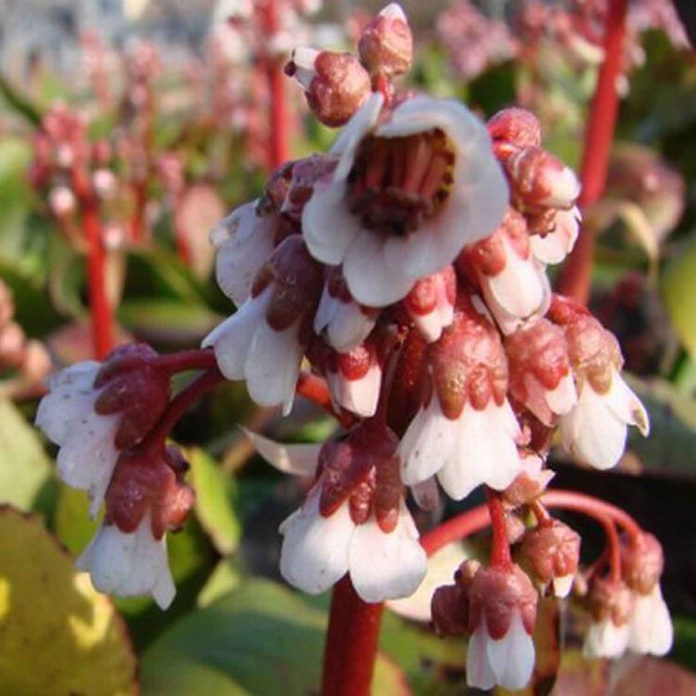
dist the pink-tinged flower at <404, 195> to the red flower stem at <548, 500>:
2.2 in
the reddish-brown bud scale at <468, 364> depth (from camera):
6.5 in
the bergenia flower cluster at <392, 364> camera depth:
6.9 in
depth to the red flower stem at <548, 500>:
8.1 in
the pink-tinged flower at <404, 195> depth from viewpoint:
6.4 in
